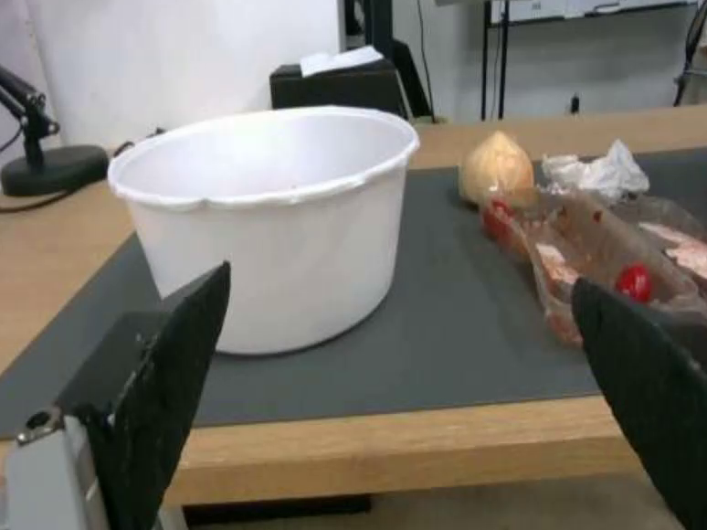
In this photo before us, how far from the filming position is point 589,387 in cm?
25.0

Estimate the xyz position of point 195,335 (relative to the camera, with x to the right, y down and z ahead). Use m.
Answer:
(-0.037, 0.013, 0.104)

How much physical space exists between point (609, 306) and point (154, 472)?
10.5 cm

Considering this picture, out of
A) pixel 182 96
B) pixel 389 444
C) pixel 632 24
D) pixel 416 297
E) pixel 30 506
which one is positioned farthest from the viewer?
pixel 632 24

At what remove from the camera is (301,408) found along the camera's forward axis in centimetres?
26.2

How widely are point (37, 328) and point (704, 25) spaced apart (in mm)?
2295

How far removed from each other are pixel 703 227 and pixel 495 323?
220 mm

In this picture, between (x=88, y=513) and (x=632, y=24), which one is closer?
(x=88, y=513)

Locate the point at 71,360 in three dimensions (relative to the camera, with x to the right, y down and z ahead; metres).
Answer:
(-0.199, 0.051, 0.313)

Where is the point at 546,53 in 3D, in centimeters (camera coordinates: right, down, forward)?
(124.7, -101.9, 284.8)

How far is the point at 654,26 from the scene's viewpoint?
2.786 metres

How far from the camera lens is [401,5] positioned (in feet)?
8.893

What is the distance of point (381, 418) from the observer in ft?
0.825

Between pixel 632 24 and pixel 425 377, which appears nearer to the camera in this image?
pixel 425 377

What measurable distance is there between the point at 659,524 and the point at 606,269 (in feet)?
3.395

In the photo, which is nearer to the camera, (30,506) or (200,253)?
(30,506)

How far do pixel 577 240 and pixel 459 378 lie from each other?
0.599 ft

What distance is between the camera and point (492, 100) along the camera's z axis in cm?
288.8

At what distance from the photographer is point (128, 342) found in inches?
3.52

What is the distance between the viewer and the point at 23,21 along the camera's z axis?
0.827 meters

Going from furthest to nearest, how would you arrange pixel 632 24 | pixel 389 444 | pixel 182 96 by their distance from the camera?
pixel 632 24 > pixel 182 96 > pixel 389 444

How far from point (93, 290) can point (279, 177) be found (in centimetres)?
18.2

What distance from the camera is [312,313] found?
11.44 inches
